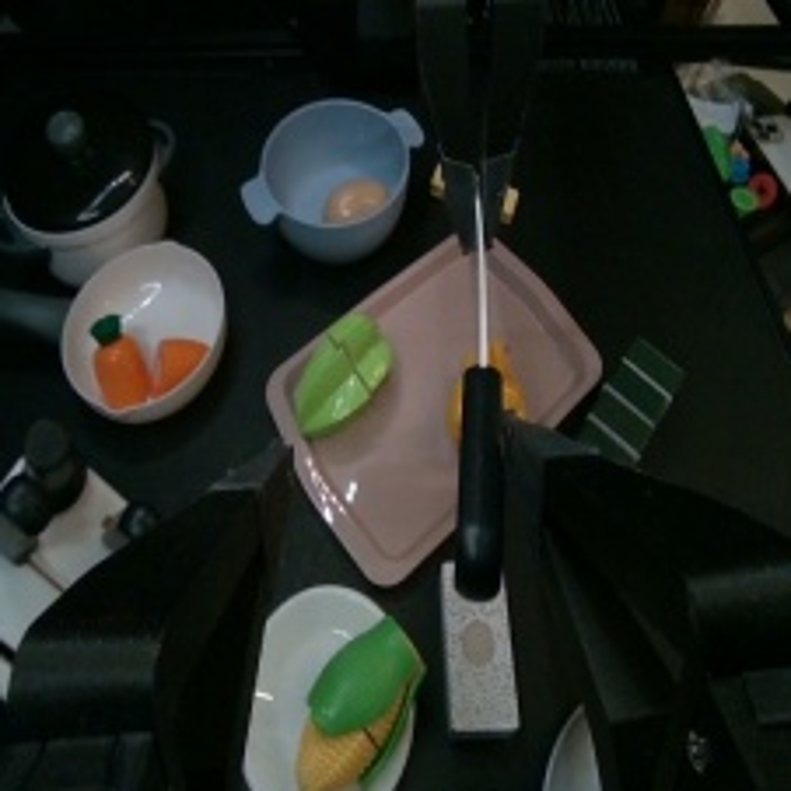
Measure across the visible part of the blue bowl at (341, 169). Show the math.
Actual span ≈ 12.1 cm
Edges: (300, 249), (366, 106)
Span in the image = √((366 − 300)² + (249 − 106)²) = 157 px
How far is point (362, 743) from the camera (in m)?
0.26
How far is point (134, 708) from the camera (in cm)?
6.9
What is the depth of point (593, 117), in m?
0.52
